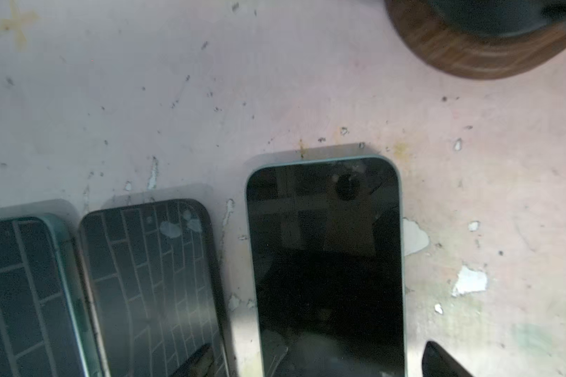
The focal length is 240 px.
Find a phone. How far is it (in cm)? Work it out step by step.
Pixel: (324, 211)
Edges: (255, 286), (403, 280)
Span in the image = √((403 - 255)² + (286 - 280)²) = 148 px
Physical span ≈ 7.1 cm
Depth = focal length × physical span / span in the image = 240 × 7.1 / 148 = 11.5 cm
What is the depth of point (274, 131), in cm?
11.8
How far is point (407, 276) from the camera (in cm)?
11.7
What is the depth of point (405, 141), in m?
0.111
